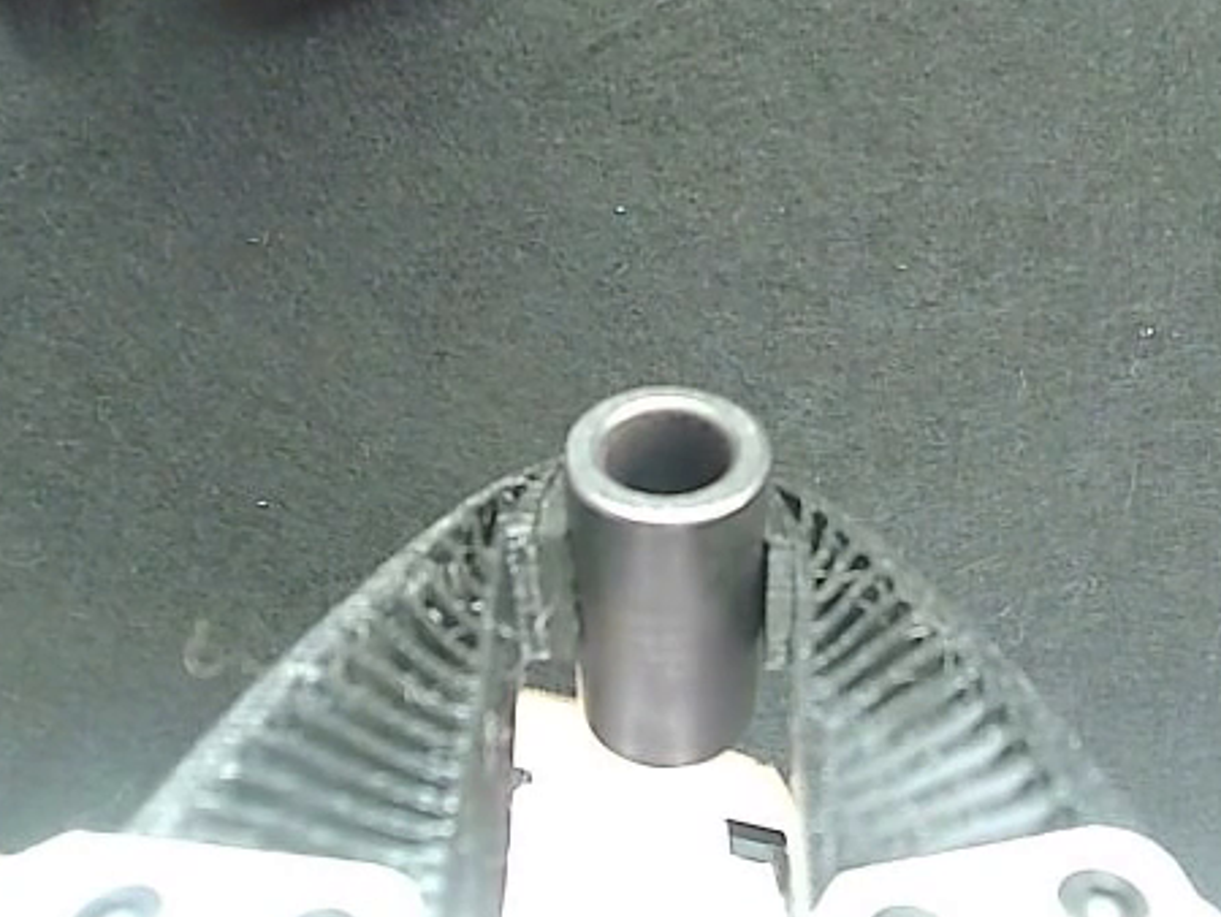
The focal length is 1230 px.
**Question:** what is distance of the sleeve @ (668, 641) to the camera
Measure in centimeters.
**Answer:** 12.0 cm

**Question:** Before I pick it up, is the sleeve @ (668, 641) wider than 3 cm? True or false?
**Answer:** false

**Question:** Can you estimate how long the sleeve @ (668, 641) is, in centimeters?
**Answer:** 4.1 cm

